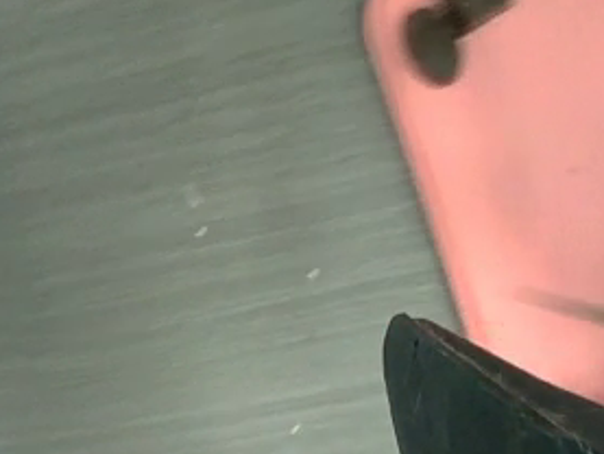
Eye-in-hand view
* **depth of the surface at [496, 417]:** 0.109 metres.
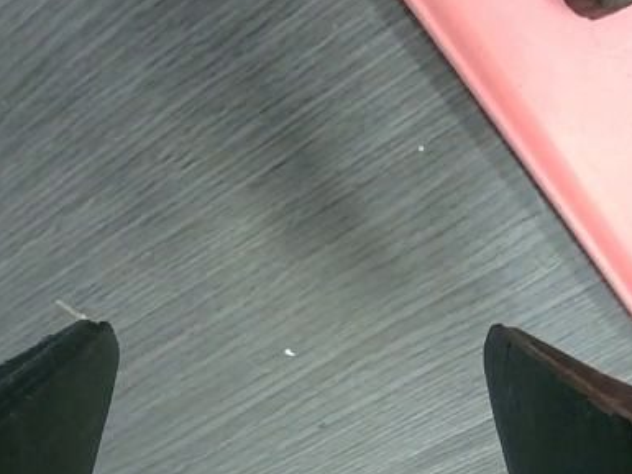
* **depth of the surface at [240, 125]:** 0.172 metres.
